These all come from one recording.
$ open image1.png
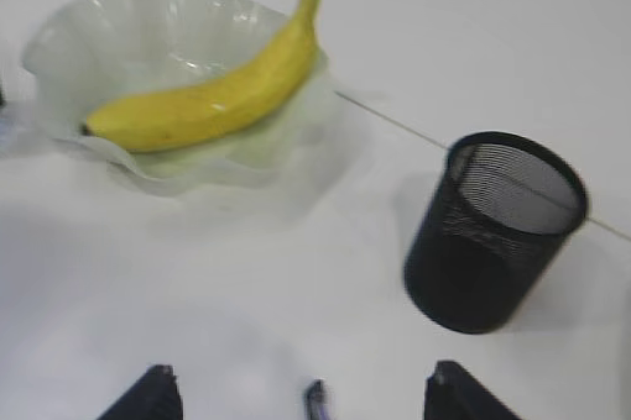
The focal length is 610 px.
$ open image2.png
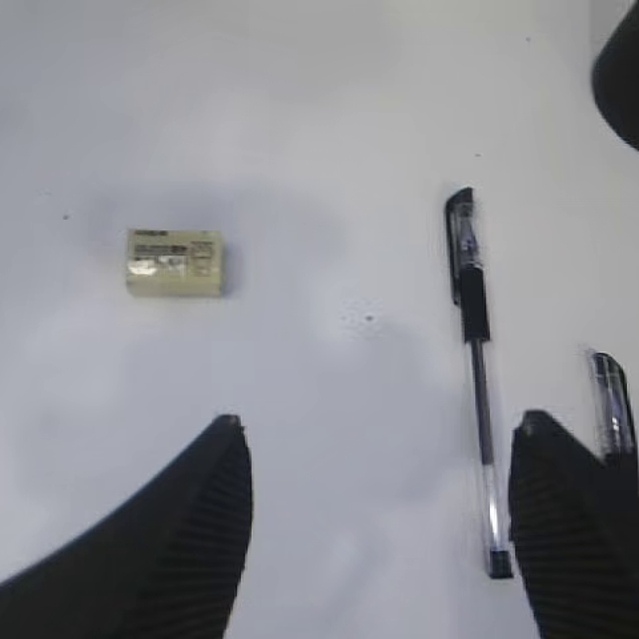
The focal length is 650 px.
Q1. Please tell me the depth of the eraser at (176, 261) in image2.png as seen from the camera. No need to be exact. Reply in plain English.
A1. The z-distance from the camera to the eraser at (176, 261) in image2.png is 23 cm.

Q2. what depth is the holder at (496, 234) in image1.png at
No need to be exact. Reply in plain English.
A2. The camera is separated from the holder at (496, 234) in image1.png by 33 cm.

